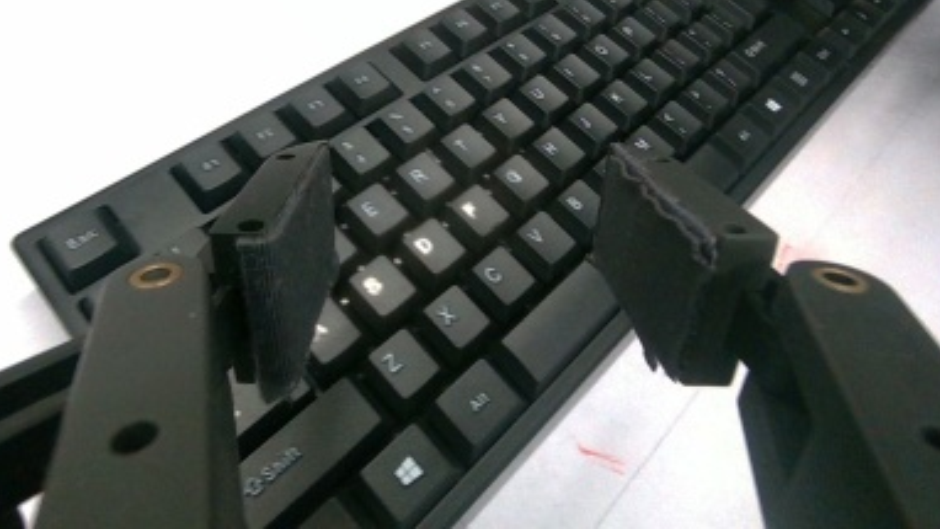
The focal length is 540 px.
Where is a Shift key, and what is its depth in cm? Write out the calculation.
Location: (291, 473)
Endpoints: (281, 431), (329, 488)
Size in the image = sqrt((329 - 281)^2 + (488 - 431)^2) = 75 px
True size: about 1.7 cm
Depth = focal length * true size / size in the image = 540 * 1.7 / 75 = 12.2 cm
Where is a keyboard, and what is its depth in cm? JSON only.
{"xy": [677, 47], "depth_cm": 20.8}
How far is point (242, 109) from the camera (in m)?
0.191
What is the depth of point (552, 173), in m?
0.172
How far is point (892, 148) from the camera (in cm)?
22.6
